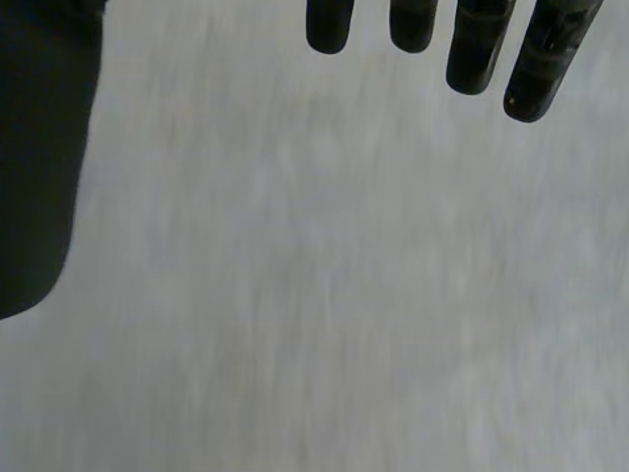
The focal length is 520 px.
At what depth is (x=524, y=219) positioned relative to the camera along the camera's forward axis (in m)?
0.764

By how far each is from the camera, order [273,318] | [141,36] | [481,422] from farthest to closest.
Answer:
[481,422]
[273,318]
[141,36]

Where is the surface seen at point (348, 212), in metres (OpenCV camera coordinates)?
(0.044, -0.030, 0.676)

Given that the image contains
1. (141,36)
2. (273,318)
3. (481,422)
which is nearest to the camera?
(141,36)

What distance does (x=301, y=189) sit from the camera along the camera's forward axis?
0.648m

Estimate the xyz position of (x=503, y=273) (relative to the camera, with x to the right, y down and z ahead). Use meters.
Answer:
(0.281, 0.056, 0.776)

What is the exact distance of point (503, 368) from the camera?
2.697 feet

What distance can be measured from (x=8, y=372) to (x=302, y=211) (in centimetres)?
39.3

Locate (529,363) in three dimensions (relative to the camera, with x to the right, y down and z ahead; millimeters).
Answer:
(346, 205, 836)

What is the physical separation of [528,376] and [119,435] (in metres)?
0.624

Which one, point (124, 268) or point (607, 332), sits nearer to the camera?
point (124, 268)

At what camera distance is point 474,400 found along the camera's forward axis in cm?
82.0

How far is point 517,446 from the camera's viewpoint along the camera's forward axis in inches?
34.40

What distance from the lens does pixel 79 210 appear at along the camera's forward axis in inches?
22.62

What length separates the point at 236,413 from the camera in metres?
0.698

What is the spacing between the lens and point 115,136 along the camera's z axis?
1.860 ft

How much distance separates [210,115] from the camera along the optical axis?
592 millimetres

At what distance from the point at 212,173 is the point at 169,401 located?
0.981ft

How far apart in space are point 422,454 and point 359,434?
4.82 inches

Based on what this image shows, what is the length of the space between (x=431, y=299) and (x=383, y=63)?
0.334 m

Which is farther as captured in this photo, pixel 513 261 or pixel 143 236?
pixel 513 261

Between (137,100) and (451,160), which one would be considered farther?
(451,160)

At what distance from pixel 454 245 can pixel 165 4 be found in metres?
0.481
